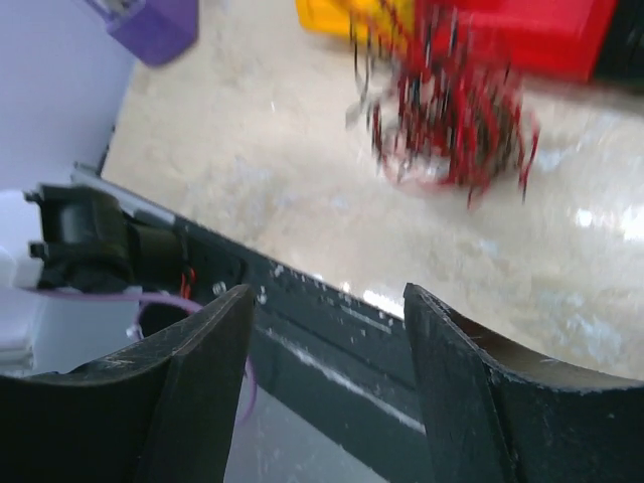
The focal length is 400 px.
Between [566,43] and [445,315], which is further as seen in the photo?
[566,43]

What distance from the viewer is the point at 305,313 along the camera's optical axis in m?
0.346

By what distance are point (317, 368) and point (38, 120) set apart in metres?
0.521

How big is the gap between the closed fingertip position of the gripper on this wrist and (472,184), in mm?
175

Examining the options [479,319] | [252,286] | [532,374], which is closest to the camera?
[532,374]

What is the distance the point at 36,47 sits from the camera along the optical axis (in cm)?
51.1

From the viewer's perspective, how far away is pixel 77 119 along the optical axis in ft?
1.883

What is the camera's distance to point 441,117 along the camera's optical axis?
0.710 ft

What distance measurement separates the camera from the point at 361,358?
1.026 ft

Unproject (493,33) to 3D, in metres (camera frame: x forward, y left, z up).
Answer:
(0.252, -0.105, 0.138)

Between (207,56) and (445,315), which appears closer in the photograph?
(445,315)

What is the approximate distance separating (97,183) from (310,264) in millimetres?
394

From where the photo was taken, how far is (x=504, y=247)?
0.889 ft

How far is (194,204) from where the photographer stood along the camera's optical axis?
44.6cm

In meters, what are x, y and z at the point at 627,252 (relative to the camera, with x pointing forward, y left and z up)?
(0.234, -0.178, -0.003)

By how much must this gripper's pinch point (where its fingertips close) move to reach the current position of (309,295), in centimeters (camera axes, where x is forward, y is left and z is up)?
(19.9, 1.7, -2.4)

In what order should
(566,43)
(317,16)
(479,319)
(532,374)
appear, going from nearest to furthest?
(532,374)
(566,43)
(479,319)
(317,16)

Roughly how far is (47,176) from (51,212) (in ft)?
1.085

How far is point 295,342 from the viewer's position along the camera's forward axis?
347 millimetres

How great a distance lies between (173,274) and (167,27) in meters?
0.292

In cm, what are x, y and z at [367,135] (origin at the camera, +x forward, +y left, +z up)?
(33.9, -3.2, 9.6)

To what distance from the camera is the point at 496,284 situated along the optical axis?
27.1 centimetres

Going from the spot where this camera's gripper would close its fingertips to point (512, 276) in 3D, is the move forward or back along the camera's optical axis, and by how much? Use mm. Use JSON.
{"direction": "forward", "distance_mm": 117}

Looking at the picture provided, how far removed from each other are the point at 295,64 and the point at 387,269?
229mm

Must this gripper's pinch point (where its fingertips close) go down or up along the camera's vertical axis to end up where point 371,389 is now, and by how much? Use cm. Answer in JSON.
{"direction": "down", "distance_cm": 9.1}

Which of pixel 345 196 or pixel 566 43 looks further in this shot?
pixel 345 196

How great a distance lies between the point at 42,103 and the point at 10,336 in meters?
0.346
